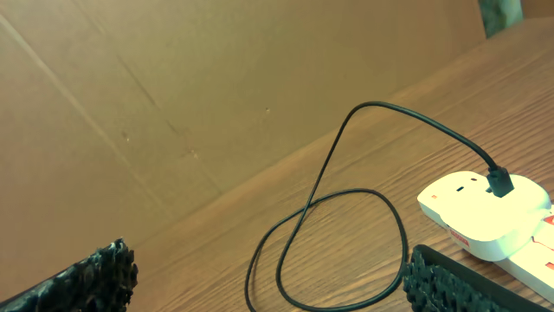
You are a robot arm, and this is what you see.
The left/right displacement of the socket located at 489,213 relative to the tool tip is 165 mm right.
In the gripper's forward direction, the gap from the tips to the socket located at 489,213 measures 106 mm.
